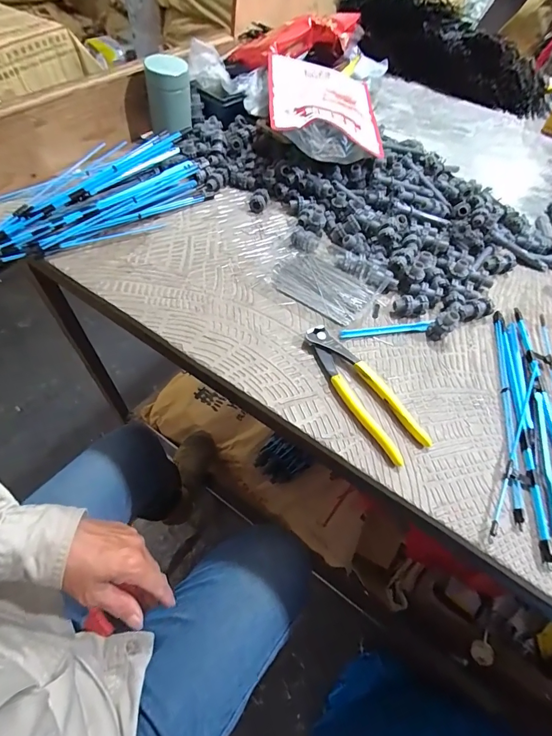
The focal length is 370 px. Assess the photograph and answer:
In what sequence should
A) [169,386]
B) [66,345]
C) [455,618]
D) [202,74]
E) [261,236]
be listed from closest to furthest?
[261,236] < [202,74] < [455,618] < [169,386] < [66,345]

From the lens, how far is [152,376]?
4.002ft

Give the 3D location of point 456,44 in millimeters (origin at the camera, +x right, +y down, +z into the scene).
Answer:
(376, -677, 782)

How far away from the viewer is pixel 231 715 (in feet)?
1.32

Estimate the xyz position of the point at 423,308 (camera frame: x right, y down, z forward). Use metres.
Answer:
(0.177, -0.072, 0.449)

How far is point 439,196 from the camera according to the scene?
544 mm

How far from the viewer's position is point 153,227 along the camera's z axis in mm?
510

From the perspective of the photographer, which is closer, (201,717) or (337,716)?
(201,717)

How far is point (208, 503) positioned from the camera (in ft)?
3.34

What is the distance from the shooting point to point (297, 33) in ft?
2.12

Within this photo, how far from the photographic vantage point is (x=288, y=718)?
0.79 meters

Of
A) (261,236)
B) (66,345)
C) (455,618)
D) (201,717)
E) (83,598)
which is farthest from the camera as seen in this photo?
(66,345)

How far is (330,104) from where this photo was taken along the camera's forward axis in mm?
531

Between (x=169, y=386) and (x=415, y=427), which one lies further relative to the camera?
(x=169, y=386)

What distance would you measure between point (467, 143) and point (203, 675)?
0.92 metres

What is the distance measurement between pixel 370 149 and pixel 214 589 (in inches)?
24.60

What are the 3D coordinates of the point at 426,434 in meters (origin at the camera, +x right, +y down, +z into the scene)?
(0.146, 0.064, 0.362)

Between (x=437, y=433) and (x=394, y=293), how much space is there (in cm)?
18.9

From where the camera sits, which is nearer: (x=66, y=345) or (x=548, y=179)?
(x=548, y=179)

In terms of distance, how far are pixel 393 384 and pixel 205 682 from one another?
374 mm

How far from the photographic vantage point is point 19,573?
1.006 ft

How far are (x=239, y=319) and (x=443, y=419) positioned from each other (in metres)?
0.24

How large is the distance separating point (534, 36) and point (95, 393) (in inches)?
91.93
